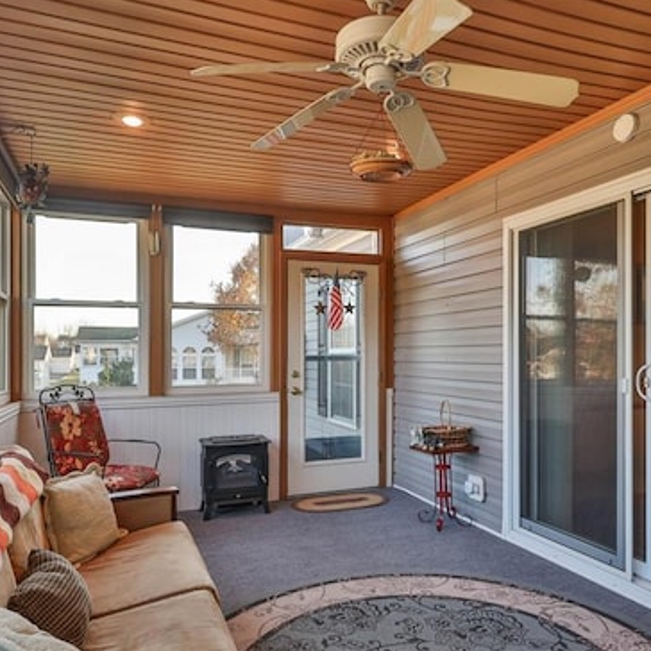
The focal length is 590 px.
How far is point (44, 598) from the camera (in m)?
1.762
